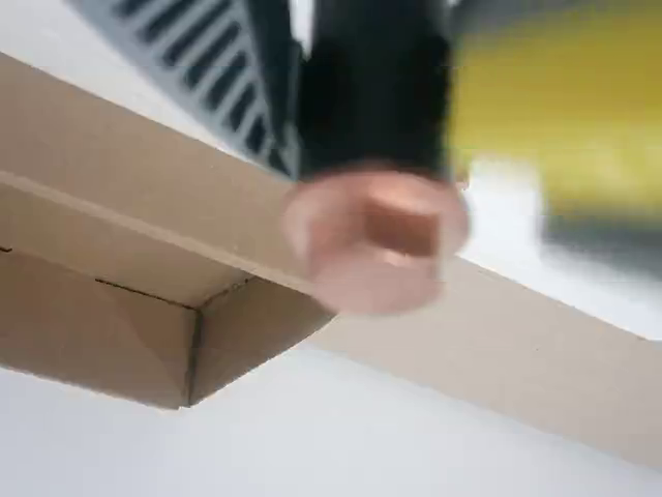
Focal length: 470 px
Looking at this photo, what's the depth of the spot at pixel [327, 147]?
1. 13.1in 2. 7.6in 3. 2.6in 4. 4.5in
4.
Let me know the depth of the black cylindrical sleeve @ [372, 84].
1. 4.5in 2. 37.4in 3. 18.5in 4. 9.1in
1.
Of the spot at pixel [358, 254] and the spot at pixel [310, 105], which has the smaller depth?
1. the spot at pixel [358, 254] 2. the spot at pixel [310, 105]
1.
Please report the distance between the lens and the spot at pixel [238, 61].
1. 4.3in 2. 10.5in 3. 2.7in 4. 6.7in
1.
